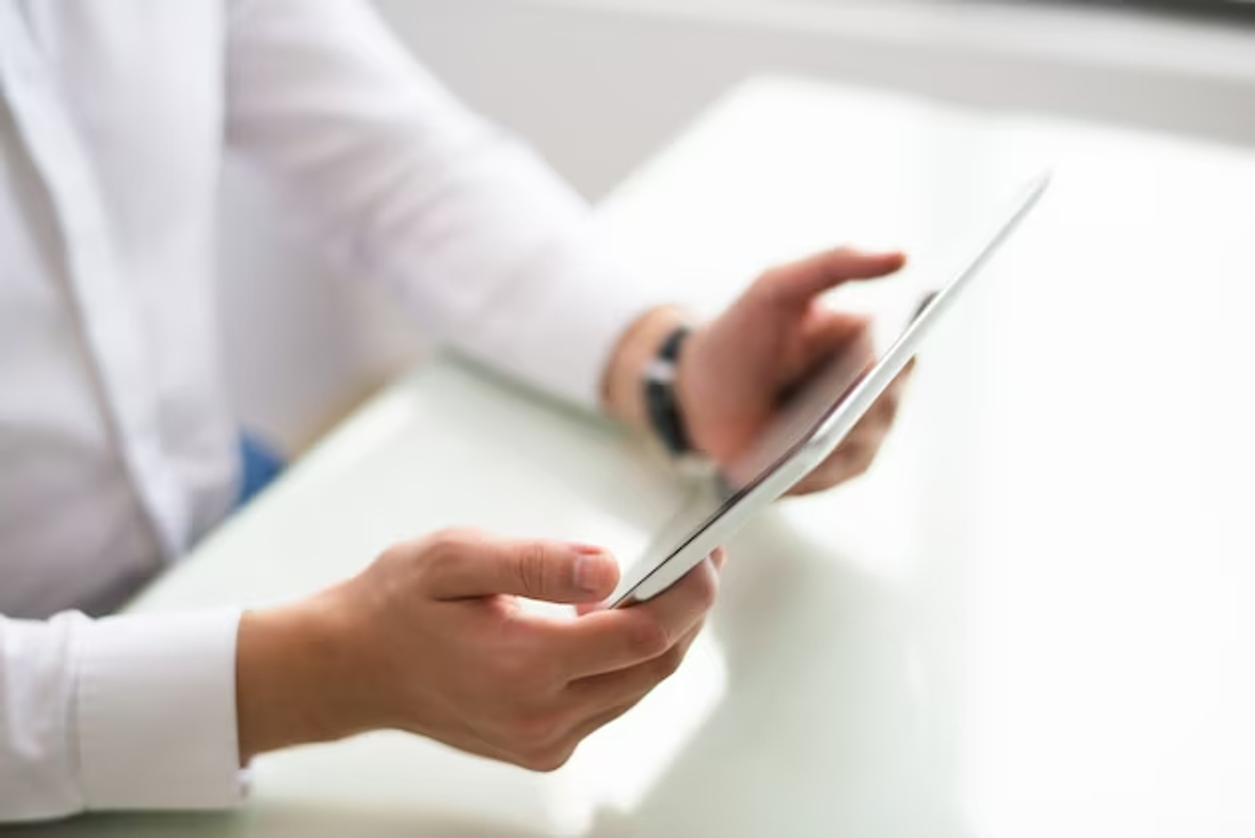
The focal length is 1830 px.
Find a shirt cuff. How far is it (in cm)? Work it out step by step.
Location: (159, 712)
Endpoints: (155, 808), (163, 616)
Size in pixels = √((163 - 155)² + (808 - 616)²) = 192 px
Actual size ≈ 7.6 cm
Depth = focal length · actual size / size in pixels = 1830 · 7.6 / 192 = 72.4 cm
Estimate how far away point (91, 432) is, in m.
0.890
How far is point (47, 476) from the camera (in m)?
0.881
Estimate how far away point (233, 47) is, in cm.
102.2
